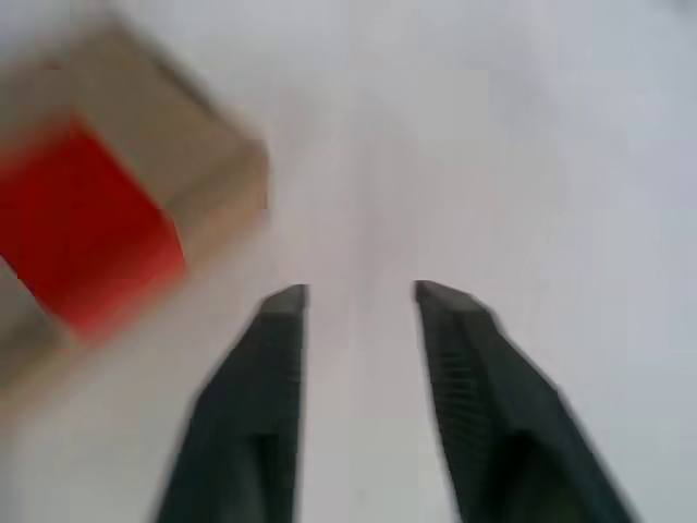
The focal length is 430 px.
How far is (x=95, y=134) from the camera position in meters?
0.17

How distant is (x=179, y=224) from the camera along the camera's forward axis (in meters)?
0.16

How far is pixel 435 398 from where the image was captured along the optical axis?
0.09 m

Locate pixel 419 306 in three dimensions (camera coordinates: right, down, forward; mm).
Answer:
(18, 10, 96)

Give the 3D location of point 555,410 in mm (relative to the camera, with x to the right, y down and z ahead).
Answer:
(31, 21, 61)

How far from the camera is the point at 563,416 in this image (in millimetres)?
61

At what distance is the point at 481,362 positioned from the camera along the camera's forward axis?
0.07 m

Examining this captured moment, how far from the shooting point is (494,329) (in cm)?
7.3

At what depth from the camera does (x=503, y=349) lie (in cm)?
6.8

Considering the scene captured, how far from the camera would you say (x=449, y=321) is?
0.248 feet

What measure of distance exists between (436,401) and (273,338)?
3.7 cm

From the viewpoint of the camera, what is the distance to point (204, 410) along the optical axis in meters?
0.06

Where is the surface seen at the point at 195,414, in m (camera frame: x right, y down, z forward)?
(-0.021, 0.022, 0.063)
